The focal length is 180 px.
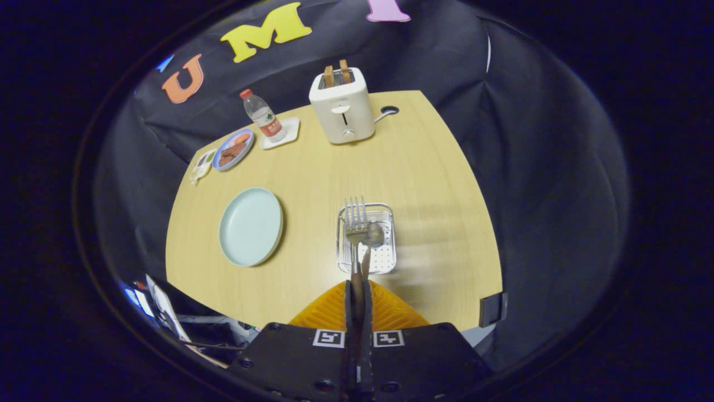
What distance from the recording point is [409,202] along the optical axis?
34.8 cm

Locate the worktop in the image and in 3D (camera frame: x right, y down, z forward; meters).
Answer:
[424,167], at (0.139, -0.095, 0.380)

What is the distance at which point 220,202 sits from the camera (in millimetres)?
435

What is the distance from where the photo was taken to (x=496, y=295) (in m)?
0.211

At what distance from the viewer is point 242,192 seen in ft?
1.286

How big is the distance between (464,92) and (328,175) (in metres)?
0.772

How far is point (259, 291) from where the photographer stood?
0.298m

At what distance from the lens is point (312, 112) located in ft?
1.781

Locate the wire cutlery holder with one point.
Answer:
[383,258]

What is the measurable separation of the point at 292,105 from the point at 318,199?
606 millimetres

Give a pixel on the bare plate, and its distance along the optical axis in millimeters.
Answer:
[251, 225], 373 millimeters

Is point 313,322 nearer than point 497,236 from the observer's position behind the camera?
Yes

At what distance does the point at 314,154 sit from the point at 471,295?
20.05 inches

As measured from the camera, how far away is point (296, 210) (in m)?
0.379

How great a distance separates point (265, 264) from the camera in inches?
12.91

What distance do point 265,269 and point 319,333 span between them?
33.3cm

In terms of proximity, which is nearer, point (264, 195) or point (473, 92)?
point (264, 195)

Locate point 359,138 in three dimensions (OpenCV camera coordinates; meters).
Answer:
(-0.007, -0.188, 0.419)

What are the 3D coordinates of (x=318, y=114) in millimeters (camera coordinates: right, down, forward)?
(-99, -231, 347)

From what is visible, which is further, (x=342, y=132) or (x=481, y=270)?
(x=342, y=132)
